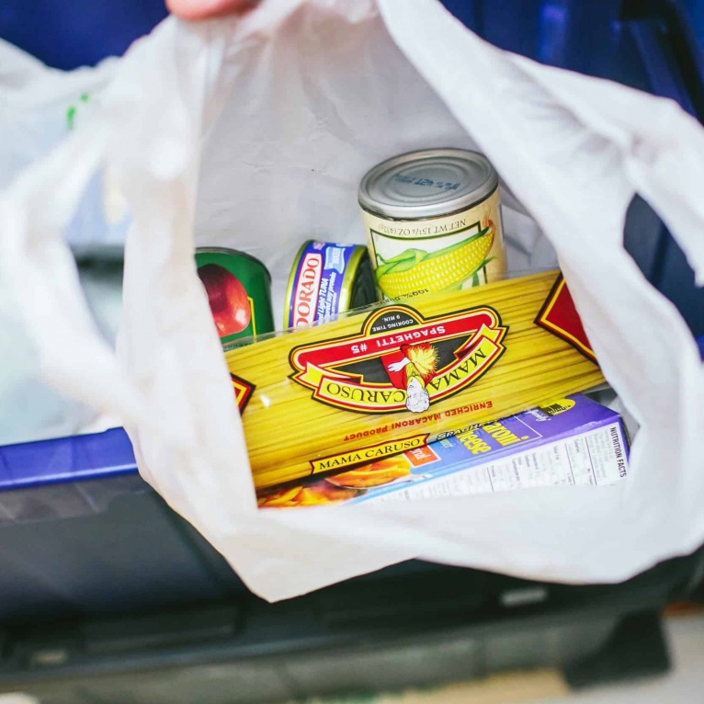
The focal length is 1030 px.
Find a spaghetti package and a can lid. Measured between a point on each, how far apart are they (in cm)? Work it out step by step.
Spaghetti package: pixel (401, 379), depth ~ 50.7 cm
Can lid: pixel (427, 184), depth ~ 52.6 cm
Difference across the image ~ 10.0 cm
Depth difference = 52.6 - 50.7 = 1.9 cm
Straight-line distance = sqrt(difference across the image**2 + depth difference**2) = sqrt(10.0**2 + 1.9**2) = 10.2 cm
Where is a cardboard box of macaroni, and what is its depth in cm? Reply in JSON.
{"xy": [490, 459], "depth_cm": 48.7}
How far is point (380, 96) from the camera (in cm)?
56.5
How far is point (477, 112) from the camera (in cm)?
44.2
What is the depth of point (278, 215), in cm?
60.1
